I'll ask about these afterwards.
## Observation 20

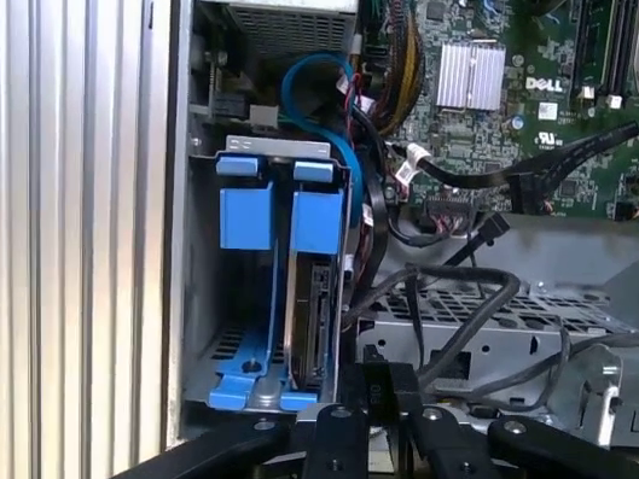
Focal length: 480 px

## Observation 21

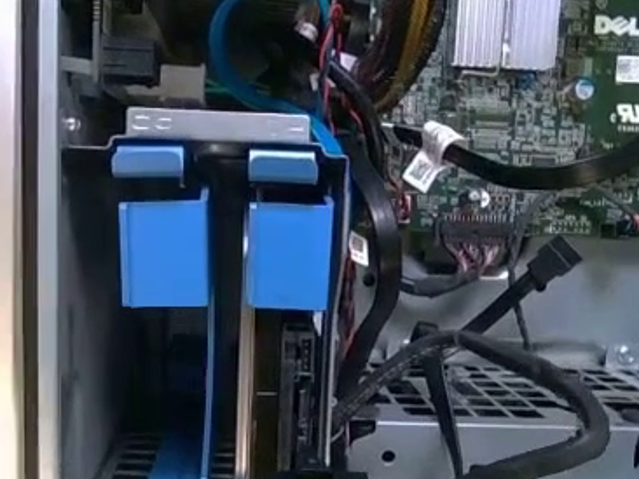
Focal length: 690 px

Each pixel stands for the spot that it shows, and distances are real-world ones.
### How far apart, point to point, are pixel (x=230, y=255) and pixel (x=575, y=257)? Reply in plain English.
Best guess: 16.5 cm.

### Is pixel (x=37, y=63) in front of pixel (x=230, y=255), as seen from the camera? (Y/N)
Y.

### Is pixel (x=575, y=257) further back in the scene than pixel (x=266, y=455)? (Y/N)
Y.

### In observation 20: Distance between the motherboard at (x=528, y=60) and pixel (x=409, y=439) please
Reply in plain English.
About 29.6 cm, straight-line.

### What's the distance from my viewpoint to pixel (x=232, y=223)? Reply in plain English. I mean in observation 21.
Depth: 18.1 cm.

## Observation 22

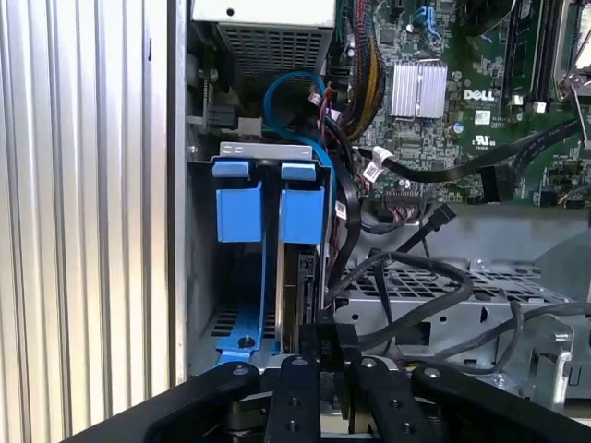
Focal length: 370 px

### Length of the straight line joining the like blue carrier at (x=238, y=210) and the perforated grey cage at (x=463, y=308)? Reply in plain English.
17.1 cm or so.

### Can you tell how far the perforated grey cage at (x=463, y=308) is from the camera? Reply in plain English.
Its depth is about 24.8 cm.

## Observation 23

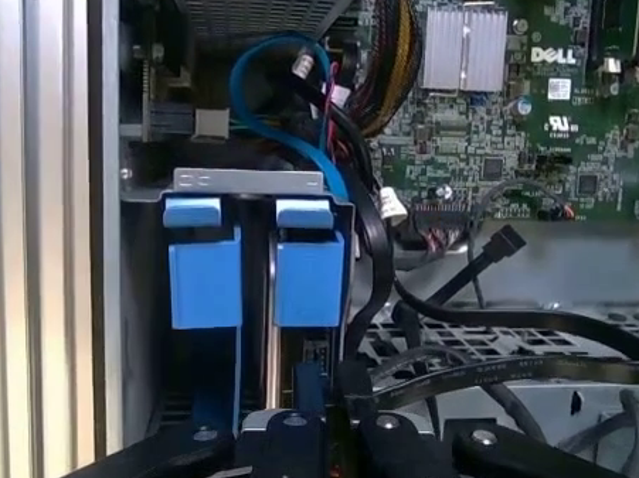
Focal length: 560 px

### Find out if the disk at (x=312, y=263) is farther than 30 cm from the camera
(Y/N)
N.

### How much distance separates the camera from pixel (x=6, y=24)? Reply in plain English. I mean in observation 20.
It's 34.2 cm away.

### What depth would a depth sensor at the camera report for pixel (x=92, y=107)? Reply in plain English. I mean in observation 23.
It's 14.0 cm away.

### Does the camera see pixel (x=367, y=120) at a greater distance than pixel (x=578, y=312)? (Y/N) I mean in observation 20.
N.

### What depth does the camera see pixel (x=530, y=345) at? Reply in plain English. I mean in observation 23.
Roughly 30.2 cm from the viewpoint.

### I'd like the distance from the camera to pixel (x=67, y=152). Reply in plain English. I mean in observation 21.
About 15.7 cm.

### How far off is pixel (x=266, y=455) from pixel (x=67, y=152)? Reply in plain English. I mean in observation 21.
About 9.2 cm apart.

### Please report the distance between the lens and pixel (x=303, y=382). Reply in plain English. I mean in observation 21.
Maybe 17.8 cm.

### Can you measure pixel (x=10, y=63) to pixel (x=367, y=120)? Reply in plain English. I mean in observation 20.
Looks like 27.0 cm.

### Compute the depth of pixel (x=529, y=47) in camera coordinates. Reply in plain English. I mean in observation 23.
Pixel (x=529, y=47) sits about 30.7 cm away.

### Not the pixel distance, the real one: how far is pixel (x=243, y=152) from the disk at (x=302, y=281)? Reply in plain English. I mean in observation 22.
That's roughly 7.1 cm.

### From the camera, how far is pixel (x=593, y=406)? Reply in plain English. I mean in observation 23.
About 25.8 cm from the camera.

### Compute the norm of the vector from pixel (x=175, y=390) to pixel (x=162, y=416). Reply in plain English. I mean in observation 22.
Straight line: 1.0 cm.

